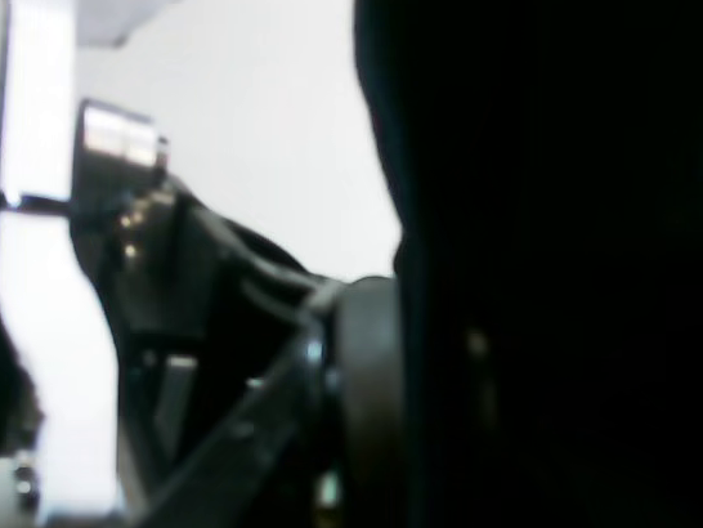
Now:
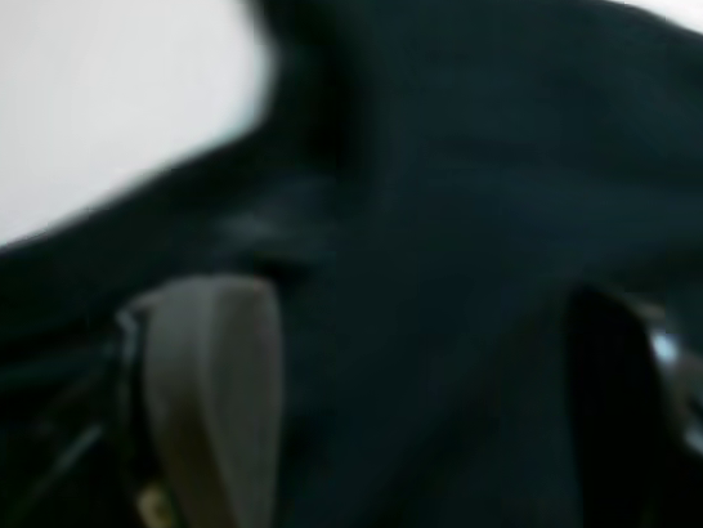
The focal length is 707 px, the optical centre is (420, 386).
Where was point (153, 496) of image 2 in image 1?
on the gripper
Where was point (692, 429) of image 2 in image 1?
on the gripper
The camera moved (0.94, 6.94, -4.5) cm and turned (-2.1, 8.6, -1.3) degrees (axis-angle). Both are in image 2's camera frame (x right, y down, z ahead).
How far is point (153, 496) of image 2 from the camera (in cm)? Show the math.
In image 1: it moves with the camera, so can't triangulate
Estimated depth ≈ 8.4 cm
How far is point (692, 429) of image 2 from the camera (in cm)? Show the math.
In image 1: it moves with the camera, so can't triangulate
Estimated depth ≈ 7.8 cm
